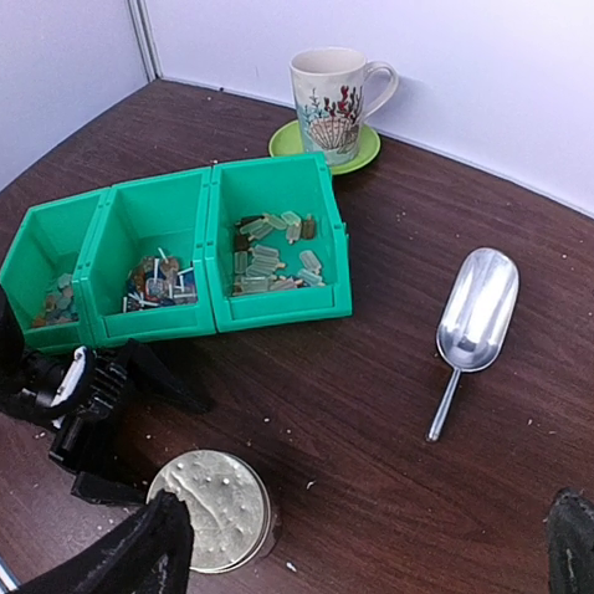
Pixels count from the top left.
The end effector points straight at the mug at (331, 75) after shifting 3.6 cm to the left and 14.0 cm up.
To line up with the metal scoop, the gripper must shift right.
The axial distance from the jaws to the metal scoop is 24.8 cm.
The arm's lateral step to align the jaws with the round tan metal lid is 8.9 cm to the left.
